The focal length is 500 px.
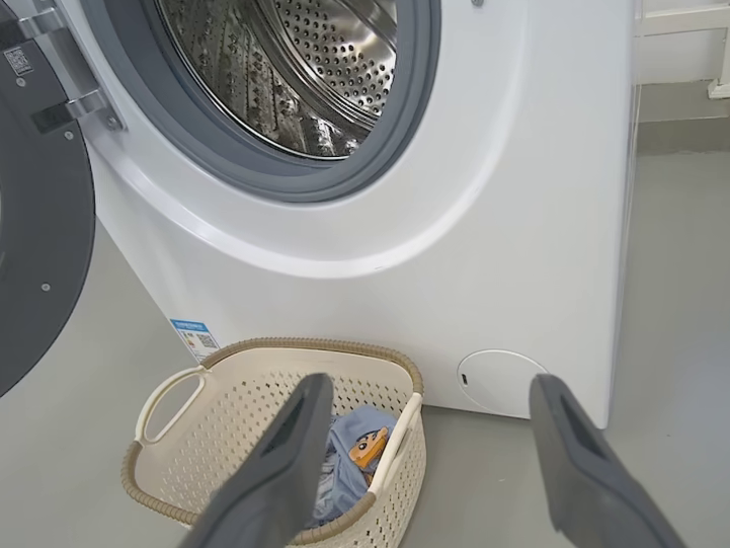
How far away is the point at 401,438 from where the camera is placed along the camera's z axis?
41.1 cm

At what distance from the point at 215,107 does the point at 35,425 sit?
627 mm

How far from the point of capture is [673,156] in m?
0.940

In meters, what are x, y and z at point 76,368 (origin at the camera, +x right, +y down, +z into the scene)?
(-0.517, 0.171, 0.926)

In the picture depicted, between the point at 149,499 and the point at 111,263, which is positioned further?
the point at 111,263

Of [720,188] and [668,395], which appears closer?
[668,395]

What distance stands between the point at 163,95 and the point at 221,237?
0.490 feet

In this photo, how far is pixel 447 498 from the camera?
50.4 centimetres

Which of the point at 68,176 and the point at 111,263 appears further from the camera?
the point at 111,263

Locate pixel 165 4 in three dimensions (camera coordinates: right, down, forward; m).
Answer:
(-0.180, -0.244, 0.480)

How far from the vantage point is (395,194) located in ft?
1.466

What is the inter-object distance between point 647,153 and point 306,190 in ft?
2.646

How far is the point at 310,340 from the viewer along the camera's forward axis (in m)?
0.579

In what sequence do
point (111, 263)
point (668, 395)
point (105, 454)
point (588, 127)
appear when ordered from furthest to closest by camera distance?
point (111, 263)
point (105, 454)
point (668, 395)
point (588, 127)

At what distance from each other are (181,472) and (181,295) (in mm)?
225

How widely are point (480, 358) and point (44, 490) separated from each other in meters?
0.627

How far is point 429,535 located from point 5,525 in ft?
1.875

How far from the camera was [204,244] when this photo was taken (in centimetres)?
57.1

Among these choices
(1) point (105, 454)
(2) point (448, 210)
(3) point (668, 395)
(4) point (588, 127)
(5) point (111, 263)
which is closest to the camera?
(4) point (588, 127)

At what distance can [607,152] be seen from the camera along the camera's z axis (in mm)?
331

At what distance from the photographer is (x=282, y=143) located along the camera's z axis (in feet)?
1.787

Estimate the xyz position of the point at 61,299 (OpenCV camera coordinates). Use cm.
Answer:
(-29.3, 2.6, 50.4)

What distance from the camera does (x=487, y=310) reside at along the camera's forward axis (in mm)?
458
